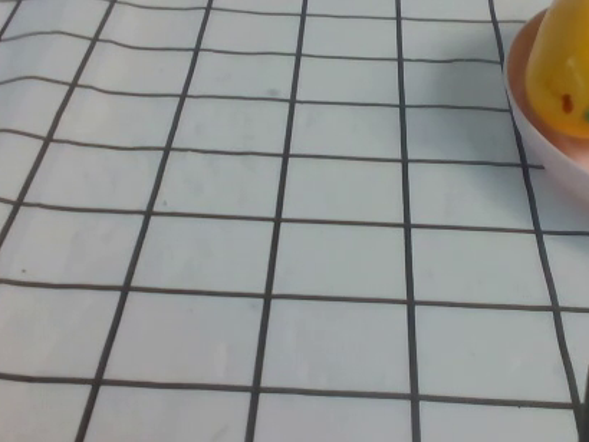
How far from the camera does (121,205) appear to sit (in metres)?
0.319

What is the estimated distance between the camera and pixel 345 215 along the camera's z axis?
31.4 centimetres

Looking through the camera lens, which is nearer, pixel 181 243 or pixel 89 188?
pixel 181 243

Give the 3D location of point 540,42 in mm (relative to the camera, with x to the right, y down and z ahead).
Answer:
(93, -67, 326)

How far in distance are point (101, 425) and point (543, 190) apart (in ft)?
0.593

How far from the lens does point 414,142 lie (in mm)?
347

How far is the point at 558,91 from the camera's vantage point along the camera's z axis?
313 millimetres

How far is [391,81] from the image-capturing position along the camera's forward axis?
0.380m

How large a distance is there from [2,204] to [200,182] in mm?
71

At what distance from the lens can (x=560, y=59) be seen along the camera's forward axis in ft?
1.021

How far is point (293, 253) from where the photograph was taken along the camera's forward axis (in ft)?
0.983

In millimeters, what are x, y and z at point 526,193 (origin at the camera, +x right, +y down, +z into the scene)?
(87, -11, 323)

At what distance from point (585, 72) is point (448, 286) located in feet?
0.300

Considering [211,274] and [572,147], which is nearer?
[211,274]

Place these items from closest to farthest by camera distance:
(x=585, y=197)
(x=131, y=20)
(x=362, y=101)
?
(x=585, y=197) → (x=362, y=101) → (x=131, y=20)

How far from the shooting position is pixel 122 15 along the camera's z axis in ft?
1.385

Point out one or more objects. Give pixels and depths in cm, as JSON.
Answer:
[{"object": "table", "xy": [227, 243], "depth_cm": 30.4}]

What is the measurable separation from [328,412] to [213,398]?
0.034 metres
